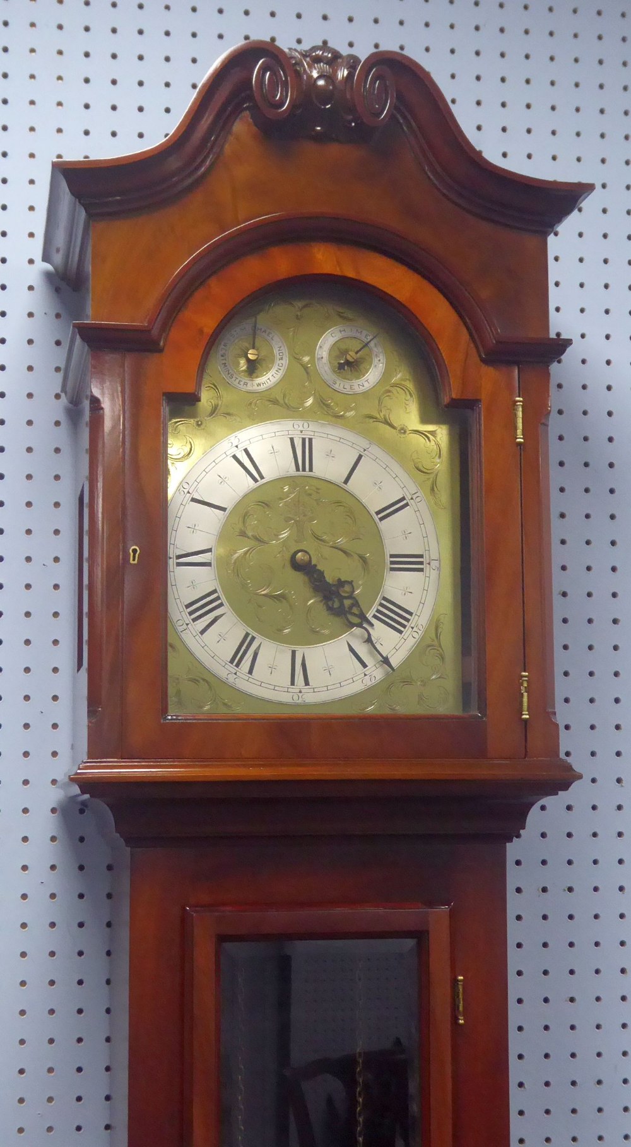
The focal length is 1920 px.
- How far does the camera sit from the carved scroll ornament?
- 1.74 m
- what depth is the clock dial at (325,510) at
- 1.75 m
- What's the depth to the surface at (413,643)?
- 1.76 m
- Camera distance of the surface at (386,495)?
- 1.77 m
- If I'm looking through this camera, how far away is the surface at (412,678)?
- 1.75 m
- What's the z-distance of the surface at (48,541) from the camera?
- 1.97 m
